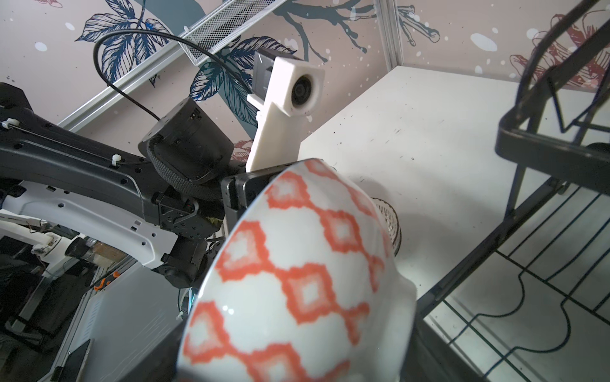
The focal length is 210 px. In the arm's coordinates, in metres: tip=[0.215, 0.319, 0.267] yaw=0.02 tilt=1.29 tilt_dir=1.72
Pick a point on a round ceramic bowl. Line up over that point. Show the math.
Round ceramic bowl: pixel (303, 311)
Spot straight below the gripper: (304, 311)
Offset right in the image ≈ 0.016 m
Offset up in the image ≈ -0.012 m
Image right, in the arm's axes = (cos(yaw), sin(yaw)) = (cos(0.02), sin(0.02)) = (1.000, 0.020)
Image up, in the arm's axes = (-sin(yaw), cos(yaw)) = (-0.020, 1.000)
Move = offset right · image right + offset up · image up = 0.016 · (1.000, 0.020) + (-0.012) · (-0.020, 1.000) = (0.016, -0.012) m
New position = tip + move = (0.215, 0.319) + (0.016, -0.012) = (0.231, 0.307) m
Length of the move = √(0.016² + (-0.012)²) = 0.02000 m
Lined up before moving (within 0.02 m)? 0.02000 ≥ 0.02, so no
